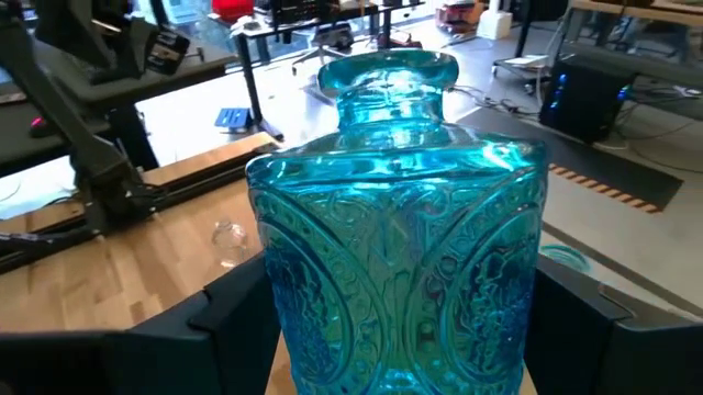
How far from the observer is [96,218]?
711 millimetres

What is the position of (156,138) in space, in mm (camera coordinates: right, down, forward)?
(-1530, -437, 2679)

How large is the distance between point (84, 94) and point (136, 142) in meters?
0.177

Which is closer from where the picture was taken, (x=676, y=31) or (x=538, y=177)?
(x=538, y=177)

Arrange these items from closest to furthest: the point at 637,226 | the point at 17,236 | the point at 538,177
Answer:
the point at 538,177 < the point at 17,236 < the point at 637,226

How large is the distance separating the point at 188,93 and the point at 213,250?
318.5 centimetres

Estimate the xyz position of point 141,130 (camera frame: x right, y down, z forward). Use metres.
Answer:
(-0.653, -0.199, 1.060)

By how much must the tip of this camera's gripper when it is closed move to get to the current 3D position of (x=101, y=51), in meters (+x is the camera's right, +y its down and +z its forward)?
(-0.247, -0.152, 0.214)

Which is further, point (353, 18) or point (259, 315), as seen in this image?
point (353, 18)

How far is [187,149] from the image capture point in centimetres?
256.0

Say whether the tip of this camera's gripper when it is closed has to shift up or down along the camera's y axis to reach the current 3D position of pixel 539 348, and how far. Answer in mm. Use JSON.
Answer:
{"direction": "down", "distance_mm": 17}

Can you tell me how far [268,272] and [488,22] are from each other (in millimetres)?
5210

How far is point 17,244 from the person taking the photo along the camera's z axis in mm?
636

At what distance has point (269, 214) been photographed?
0.230ft

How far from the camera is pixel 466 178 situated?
62 millimetres

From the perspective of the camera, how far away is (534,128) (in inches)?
108.62

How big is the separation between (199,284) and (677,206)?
2.530 metres

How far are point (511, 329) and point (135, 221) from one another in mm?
845

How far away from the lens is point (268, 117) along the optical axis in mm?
3014

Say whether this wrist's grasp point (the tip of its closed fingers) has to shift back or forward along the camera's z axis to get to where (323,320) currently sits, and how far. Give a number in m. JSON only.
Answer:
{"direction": "back", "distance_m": 0.037}

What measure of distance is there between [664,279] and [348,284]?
2146 mm

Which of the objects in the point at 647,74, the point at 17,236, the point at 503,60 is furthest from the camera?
the point at 503,60

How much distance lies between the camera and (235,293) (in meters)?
0.072

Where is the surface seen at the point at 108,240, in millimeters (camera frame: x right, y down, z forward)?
(-503, 89, 708)

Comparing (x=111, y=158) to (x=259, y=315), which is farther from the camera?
(x=111, y=158)

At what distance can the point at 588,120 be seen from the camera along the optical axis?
8.457ft

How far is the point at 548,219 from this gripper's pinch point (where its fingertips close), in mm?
2136
